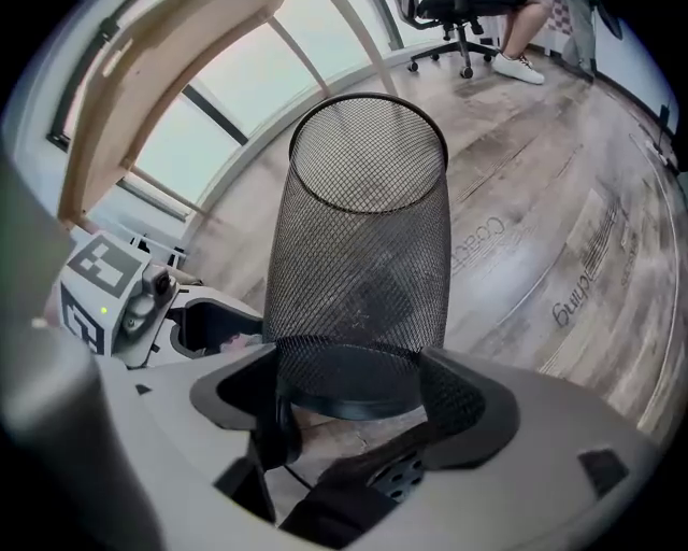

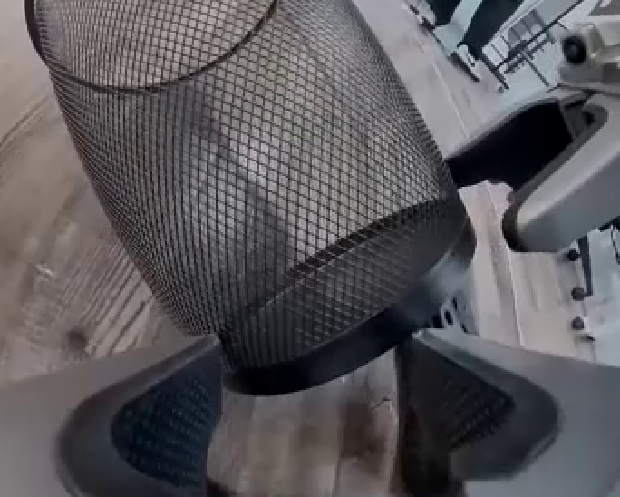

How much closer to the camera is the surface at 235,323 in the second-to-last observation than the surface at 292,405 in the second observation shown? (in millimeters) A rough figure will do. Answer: 79 mm
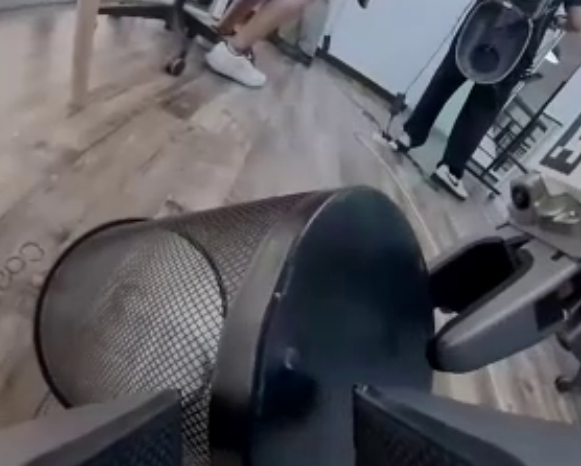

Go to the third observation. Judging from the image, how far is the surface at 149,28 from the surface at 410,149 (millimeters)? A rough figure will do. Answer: 1638 mm
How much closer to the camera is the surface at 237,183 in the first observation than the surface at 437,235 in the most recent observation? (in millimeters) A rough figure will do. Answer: 306 mm
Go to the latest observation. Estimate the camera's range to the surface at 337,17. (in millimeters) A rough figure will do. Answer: 2729 mm
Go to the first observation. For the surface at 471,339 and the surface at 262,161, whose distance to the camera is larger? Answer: The surface at 262,161
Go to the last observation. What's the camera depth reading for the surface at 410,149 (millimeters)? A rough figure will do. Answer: 1933 mm
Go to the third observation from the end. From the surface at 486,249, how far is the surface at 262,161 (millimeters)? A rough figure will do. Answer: 1111 mm
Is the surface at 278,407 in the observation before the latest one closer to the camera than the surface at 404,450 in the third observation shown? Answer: No
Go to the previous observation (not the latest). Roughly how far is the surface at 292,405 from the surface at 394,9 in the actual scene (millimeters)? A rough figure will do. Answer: 1606 mm
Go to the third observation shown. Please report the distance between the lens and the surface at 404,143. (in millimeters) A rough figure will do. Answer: 1850 mm
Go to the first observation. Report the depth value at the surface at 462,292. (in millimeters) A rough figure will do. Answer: 225 mm
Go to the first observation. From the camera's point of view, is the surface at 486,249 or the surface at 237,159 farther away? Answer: The surface at 237,159
